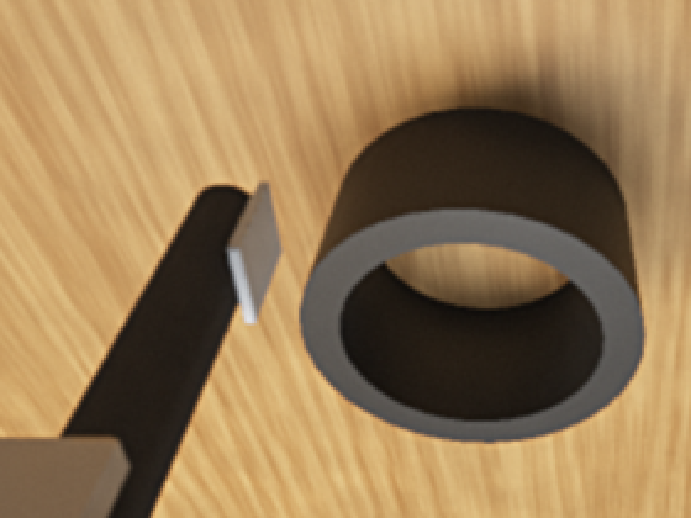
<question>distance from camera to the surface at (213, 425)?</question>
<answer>14.1 in</answer>
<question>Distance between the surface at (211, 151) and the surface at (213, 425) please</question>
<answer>6.0 in</answer>
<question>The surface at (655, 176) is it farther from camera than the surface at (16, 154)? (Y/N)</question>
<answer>N</answer>
